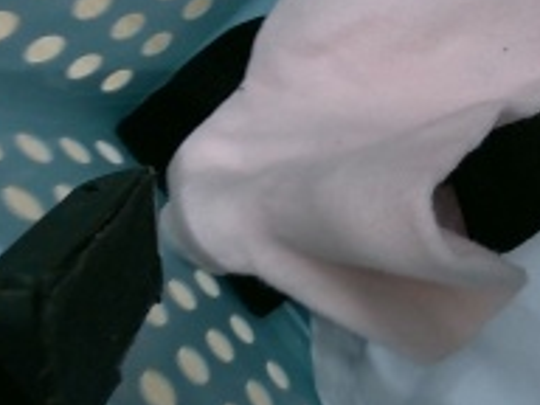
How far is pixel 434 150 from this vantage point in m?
0.116

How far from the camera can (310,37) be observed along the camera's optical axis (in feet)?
0.501

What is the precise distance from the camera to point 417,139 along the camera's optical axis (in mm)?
123

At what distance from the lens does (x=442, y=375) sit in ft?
0.521

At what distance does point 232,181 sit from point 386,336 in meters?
0.049

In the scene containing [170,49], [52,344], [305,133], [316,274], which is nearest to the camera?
[52,344]

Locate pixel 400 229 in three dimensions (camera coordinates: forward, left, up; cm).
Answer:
(10.4, -2.3, -0.5)

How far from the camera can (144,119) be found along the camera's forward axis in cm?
18.0

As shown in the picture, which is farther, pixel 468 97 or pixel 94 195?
pixel 468 97

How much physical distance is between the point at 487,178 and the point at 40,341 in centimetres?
11.0

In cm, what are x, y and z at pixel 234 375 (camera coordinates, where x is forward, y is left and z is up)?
(14.2, 0.7, -3.9)

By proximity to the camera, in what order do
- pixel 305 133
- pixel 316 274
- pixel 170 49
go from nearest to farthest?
pixel 316 274
pixel 305 133
pixel 170 49

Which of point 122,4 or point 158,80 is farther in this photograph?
point 158,80

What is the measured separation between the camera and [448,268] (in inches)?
4.21

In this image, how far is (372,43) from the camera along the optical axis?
5.79 inches

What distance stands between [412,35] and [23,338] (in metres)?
0.112

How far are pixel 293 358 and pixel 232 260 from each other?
0.045 metres

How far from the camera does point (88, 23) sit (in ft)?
0.471

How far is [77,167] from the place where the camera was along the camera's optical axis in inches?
5.95

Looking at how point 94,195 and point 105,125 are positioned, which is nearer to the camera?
point 94,195

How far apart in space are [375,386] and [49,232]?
106 millimetres

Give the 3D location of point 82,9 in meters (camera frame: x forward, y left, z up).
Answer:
(0.138, 0.041, 0.043)

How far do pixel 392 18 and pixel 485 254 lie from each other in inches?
2.56
